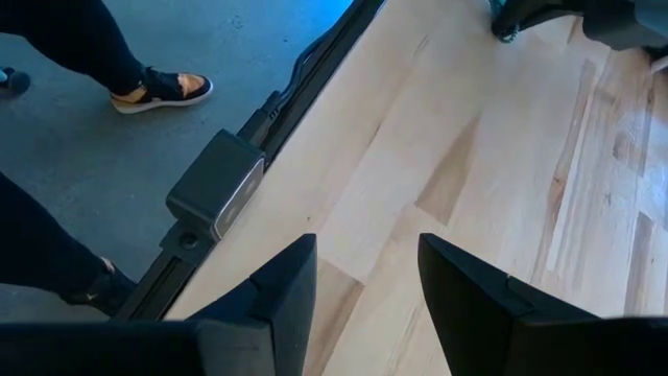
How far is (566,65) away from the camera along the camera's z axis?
353mm

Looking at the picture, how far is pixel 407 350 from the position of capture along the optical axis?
0.717 feet

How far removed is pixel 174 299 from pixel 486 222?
0.736 ft

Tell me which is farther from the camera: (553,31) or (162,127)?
(162,127)

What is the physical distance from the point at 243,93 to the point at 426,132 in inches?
36.50

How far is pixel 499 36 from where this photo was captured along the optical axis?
1.072ft

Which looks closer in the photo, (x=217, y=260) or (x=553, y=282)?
(x=217, y=260)

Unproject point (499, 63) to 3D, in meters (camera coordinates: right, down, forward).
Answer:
(0.151, -0.119, 0.321)

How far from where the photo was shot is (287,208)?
8.63 inches

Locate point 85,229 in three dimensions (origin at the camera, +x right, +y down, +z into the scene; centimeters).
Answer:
(-64.6, 10.3, 84.6)

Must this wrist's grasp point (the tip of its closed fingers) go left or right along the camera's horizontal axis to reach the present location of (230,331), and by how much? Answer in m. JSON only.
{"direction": "left", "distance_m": 0.024}

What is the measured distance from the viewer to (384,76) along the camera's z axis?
27.3 centimetres

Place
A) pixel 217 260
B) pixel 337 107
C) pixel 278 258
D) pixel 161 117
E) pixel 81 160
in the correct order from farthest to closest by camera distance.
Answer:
pixel 161 117, pixel 81 160, pixel 337 107, pixel 217 260, pixel 278 258

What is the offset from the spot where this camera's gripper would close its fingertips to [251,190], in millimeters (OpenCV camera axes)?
(-61, -17, 81)

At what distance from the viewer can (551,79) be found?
1.111 feet

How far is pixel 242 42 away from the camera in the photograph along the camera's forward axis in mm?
1122

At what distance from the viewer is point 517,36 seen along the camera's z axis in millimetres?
340

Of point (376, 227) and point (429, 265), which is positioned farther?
point (376, 227)

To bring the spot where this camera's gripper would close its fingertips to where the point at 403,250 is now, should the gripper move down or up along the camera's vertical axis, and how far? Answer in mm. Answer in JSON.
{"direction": "down", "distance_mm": 25}

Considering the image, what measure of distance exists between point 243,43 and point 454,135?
3.403ft

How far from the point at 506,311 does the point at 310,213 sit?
17.1 centimetres

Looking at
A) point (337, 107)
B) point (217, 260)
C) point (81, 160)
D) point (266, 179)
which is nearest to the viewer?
point (217, 260)

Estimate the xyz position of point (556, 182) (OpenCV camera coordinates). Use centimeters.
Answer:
(19.5, -0.6, 30.3)

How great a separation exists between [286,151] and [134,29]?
1090 mm

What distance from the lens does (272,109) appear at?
19.9cm

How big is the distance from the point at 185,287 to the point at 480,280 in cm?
16.9

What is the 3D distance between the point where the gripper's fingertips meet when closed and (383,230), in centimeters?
12.9
